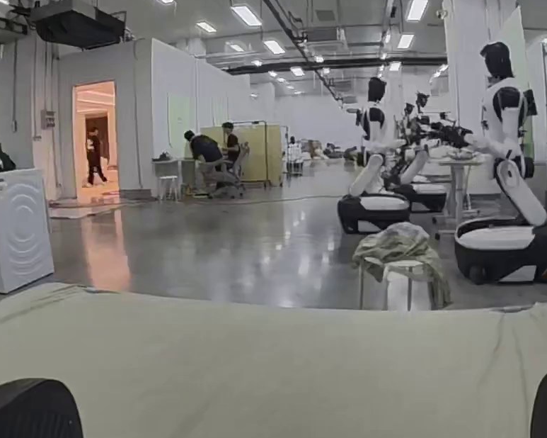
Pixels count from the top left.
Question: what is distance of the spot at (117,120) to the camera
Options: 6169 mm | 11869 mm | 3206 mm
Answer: 6169 mm

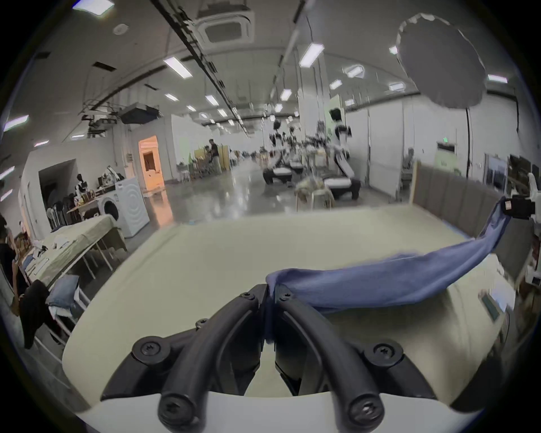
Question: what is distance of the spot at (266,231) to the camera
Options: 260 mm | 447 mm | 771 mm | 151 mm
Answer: 771 mm

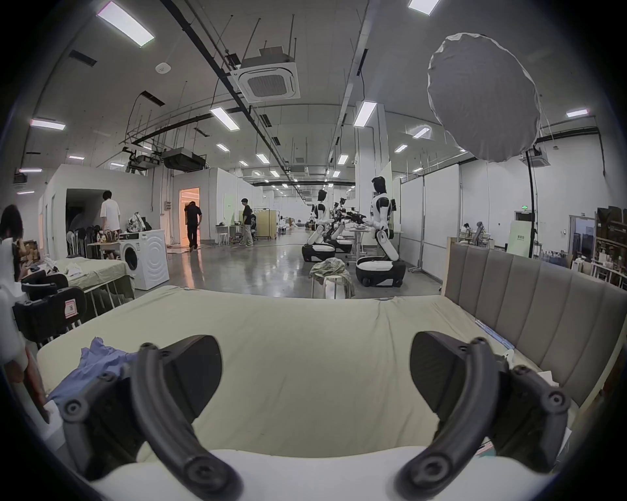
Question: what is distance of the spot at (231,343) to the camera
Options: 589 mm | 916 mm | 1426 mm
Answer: 589 mm

